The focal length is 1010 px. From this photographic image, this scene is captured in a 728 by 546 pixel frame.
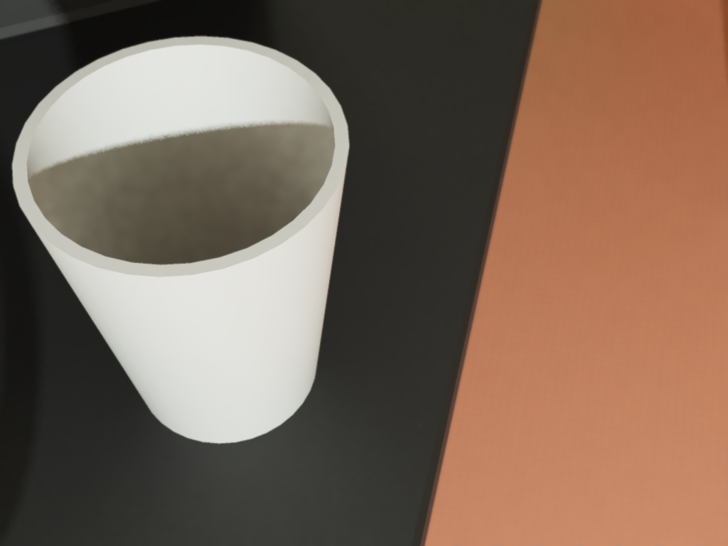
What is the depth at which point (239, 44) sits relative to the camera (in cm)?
23.9

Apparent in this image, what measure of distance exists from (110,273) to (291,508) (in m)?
0.092

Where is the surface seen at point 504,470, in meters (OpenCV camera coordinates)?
(0.138, 0.194, 0.996)

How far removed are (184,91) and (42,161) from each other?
4.1 centimetres

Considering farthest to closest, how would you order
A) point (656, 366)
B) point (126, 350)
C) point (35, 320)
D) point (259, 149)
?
point (656, 366) → point (35, 320) → point (259, 149) → point (126, 350)

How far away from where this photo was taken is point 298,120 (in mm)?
242

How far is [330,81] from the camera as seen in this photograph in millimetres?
361

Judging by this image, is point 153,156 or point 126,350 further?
point 153,156

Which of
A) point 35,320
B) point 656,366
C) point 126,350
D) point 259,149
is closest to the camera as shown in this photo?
point 126,350

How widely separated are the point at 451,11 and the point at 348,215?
0.109 metres

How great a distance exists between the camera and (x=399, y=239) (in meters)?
0.316

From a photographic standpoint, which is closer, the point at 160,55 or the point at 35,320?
the point at 160,55

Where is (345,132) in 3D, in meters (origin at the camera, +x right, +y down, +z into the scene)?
(-0.004, -0.031, 0.221)

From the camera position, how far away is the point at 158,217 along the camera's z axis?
10.66 inches

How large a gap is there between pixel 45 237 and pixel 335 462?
0.104 m

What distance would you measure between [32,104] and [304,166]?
0.494 feet

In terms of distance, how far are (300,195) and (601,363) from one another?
0.864 m

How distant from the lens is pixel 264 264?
8.03 inches

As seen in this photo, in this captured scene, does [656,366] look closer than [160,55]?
No

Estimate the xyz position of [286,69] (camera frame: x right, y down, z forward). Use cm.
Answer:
(-1.8, -4.7, 23.5)

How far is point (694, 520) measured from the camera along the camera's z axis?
962 mm

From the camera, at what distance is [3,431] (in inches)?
10.86

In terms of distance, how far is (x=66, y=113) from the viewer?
232mm
